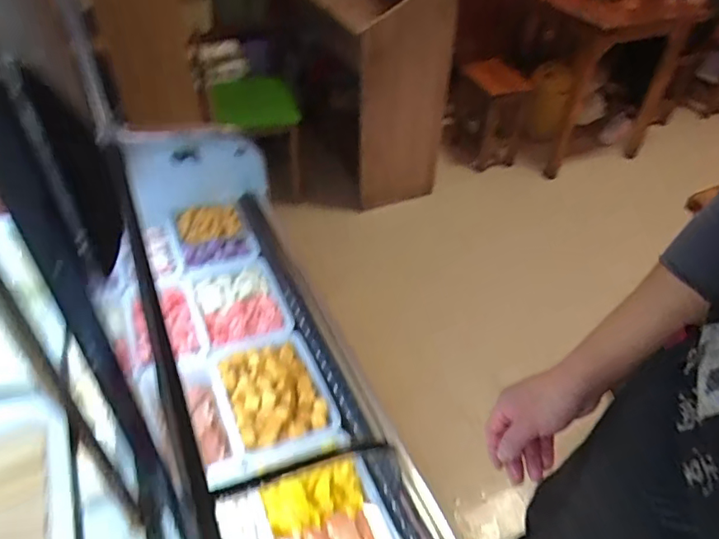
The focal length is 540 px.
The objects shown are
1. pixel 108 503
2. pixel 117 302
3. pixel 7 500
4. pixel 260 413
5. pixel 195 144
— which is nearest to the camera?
pixel 7 500

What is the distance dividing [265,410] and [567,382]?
56.3 cm

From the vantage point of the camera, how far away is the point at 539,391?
55.9cm

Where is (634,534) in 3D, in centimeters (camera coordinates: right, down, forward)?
(20.9, 20.2, 40.9)

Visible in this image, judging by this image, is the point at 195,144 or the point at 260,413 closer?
the point at 260,413

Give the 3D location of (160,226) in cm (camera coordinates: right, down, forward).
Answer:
(-49.7, -10.8, 134.0)

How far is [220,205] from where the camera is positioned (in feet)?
4.654

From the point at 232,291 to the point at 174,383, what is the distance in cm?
26.4

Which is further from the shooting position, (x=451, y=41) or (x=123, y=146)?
(x=451, y=41)

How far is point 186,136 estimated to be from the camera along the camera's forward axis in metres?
1.278

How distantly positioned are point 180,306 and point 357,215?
1.431 meters

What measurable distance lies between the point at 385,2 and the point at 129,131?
1.199m

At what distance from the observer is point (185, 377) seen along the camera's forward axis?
1.037 metres

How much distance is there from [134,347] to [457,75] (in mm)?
2258

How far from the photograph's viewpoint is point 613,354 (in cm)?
52.6

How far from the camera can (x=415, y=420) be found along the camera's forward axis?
2.770 metres

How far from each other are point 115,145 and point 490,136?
6.516 ft

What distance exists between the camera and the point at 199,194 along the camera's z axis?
1.374 meters

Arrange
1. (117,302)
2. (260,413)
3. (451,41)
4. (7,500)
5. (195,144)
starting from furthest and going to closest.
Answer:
(451,41), (195,144), (117,302), (260,413), (7,500)

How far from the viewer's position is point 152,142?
1233 millimetres

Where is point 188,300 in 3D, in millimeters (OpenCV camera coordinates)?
(-377, 68, 1184)

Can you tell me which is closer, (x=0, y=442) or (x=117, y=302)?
(x=0, y=442)

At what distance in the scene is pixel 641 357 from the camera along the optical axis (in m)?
0.521
